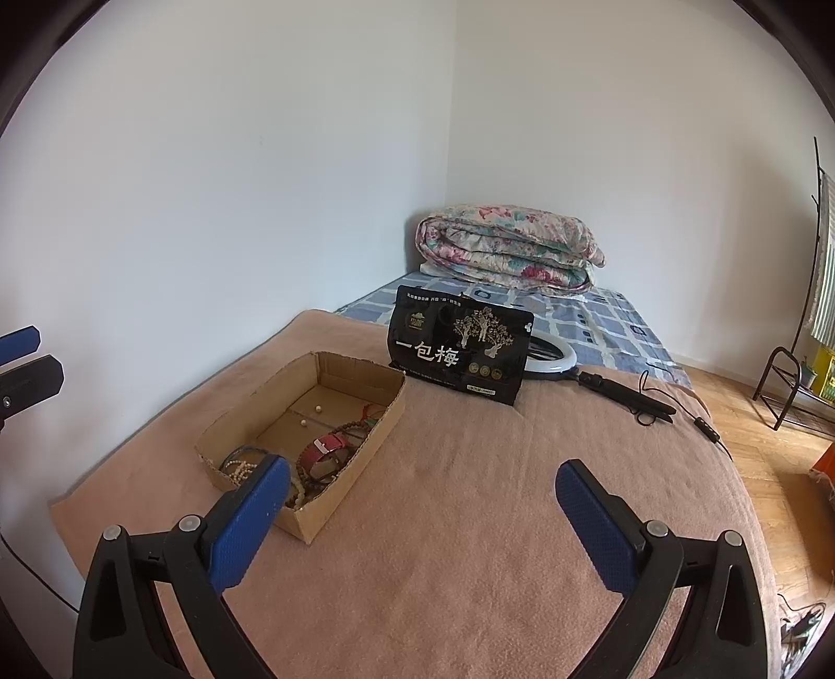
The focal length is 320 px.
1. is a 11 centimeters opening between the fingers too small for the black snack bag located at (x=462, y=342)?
yes
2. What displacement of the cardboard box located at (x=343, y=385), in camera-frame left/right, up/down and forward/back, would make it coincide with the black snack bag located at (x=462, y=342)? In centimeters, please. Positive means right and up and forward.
18.8, 6.8, 2.2
